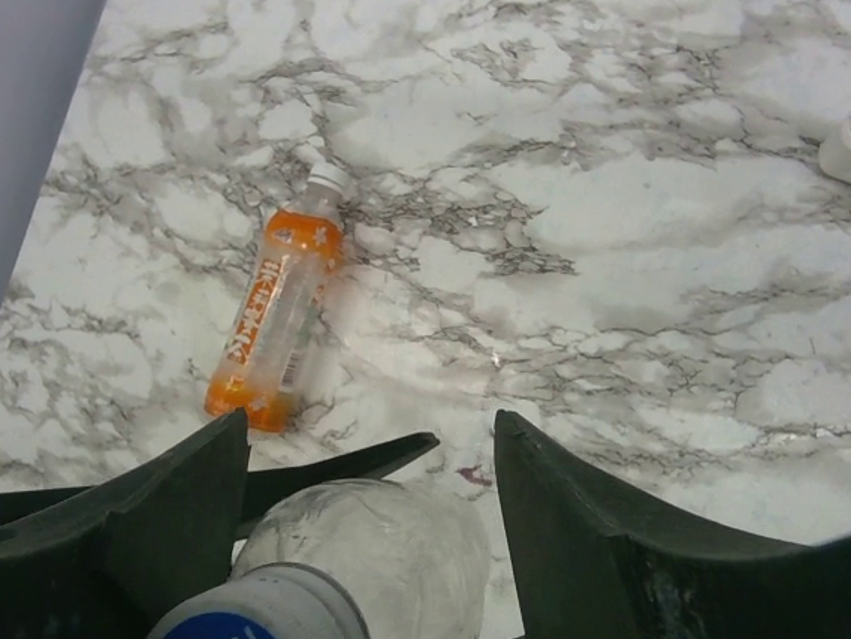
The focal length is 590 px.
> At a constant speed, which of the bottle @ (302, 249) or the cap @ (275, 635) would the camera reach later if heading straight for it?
The bottle.
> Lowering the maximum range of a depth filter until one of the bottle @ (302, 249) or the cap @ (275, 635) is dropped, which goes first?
The bottle.
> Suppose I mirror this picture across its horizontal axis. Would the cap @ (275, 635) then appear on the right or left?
Left.
